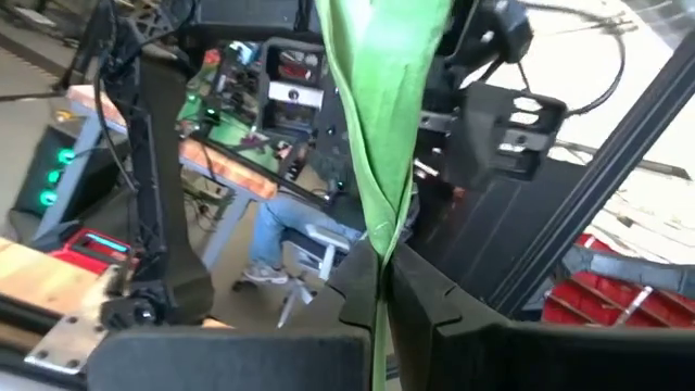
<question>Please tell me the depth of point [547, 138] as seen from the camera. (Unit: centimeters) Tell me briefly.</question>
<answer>Point [547, 138] appears at a camera distance of 22.5 centimeters.</answer>
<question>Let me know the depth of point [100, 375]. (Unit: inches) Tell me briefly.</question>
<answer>In this image, the depth of point [100, 375] is roughly 1.4 inches.</answer>
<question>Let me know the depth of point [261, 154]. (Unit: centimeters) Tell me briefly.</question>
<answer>From the viewpoint of this photo, point [261, 154] is 165.7 centimeters away.</answer>
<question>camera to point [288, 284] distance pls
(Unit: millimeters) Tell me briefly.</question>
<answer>Along the camera's viewing axis, point [288, 284] is 2112 millimeters out.</answer>
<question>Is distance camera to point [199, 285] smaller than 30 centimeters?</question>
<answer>no</answer>
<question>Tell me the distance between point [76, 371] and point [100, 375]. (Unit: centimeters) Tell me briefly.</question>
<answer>From point [76, 371] to point [100, 375] it is 45.0 centimeters.</answer>
